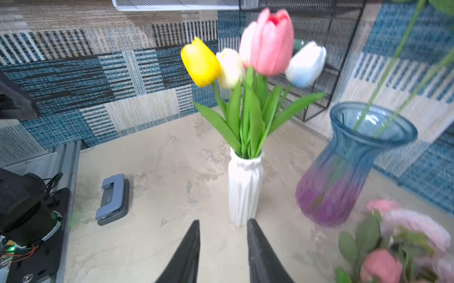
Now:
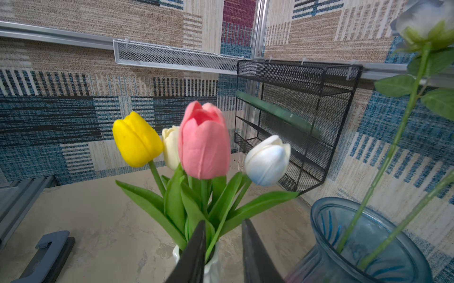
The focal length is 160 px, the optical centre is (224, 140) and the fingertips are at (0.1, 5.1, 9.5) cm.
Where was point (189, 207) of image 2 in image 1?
[254, 104]
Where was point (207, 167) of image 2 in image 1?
[279, 61]
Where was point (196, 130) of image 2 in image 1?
[275, 29]
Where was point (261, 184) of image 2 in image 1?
[300, 86]
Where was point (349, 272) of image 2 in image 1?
[361, 141]
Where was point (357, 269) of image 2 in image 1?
[367, 138]
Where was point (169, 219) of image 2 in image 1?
[229, 127]
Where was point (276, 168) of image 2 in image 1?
[314, 67]
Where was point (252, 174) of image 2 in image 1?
[294, 78]
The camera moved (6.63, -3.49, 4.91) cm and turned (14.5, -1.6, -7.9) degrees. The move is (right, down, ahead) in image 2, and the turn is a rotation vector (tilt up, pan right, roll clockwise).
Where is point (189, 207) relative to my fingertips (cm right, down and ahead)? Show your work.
Same point in image 1: (254, 104)
Lens distortion: small
With the camera's turn undone = (254, 104) rotated by (-14.5, 1.6, 7.9) degrees = (260, 150)
Disparity in x = 260 - 189 = 71 px
Pixels from centre = 260 - 224 = 36 px
Depth = (focal length × move right - pixels from centre × move ahead) / disparity = (160 × 6.63 - 36 × 4.91) / 71 = (1060.8 - 176.76) / 71 = 884.04 / 71 = 12.5 cm
Right of the camera ≈ -2.7 cm
Down from the camera ≈ 4.9 cm
From the fingertips = (right, down, depth) - fingertips = (-2.7, 4.9, 12.5) - (0.1, 5.1, 9.5) = (-2.8, -0.2, 3.0) cm
Is that point where the fingertips would close? no
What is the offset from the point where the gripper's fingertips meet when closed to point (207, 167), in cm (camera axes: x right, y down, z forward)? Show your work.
Same point in image 1: (279, 61)
Lens distortion: small
With the camera's turn undone = (279, 61) rotated by (-14.5, 1.6, 7.9) degrees = (286, 114)
Disparity in x = 286 - 207 = 79 px
Pixels from centre = 286 - 224 = 62 px
Depth = (focal length × move right - pixels from centre × move ahead) / disparity = (160 × 6.63 - 62 × 4.91) / 79 = (1060.8 - 304.42) / 79 = 756.38 / 79 = 9.6 cm
Right of the camera = (x - centre x) × depth / focal length = (207 - 224) × 9.6 / 160 = -1.0 cm
Down from the camera = (y - centre y) × depth / focal length = (167 - 140) × 9.6 / 160 = 1.6 cm
From the fingertips = (right, down, depth) - fingertips = (-1.0, 1.6, 9.6) - (0.1, 5.1, 9.5) = (-1.1, -3.5, 0.1) cm
Is that point where the fingertips would close? no
